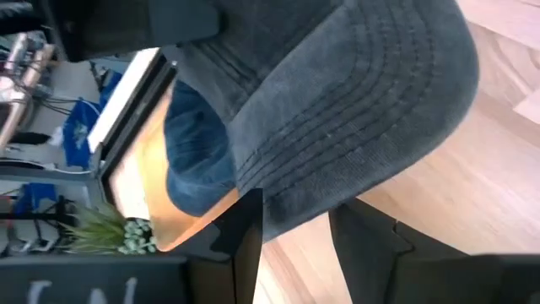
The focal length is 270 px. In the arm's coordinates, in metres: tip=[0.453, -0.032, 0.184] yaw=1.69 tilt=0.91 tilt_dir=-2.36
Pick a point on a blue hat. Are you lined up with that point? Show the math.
Blue hat: at (198, 152)
Going straight down, the gripper lands at: (297, 202)
Gap right in the picture ≈ -0.192 m
Gap up in the picture ≈ 0.086 m
Picture right, in the arm's axes = (cos(yaw), sin(yaw)) = (cos(1.69), sin(1.69)) = (-0.119, 0.993)
Picture up, in the arm's axes = (-sin(yaw), cos(yaw)) = (-0.993, -0.119)
Move = gap right × picture right + gap up × picture up = -0.192 × (-0.119, 0.993) + 0.086 × (-0.993, -0.119) = (-0.063, -0.201) m
Goal = tip + move = (0.453, -0.032) + (-0.063, -0.201) = (0.390, -0.233) m
Distance to move = √((-0.063)² + (-0.201)²) = 0.211 m
Lined up (within 0.02 m)? 0.211 ≥ 0.02, so no
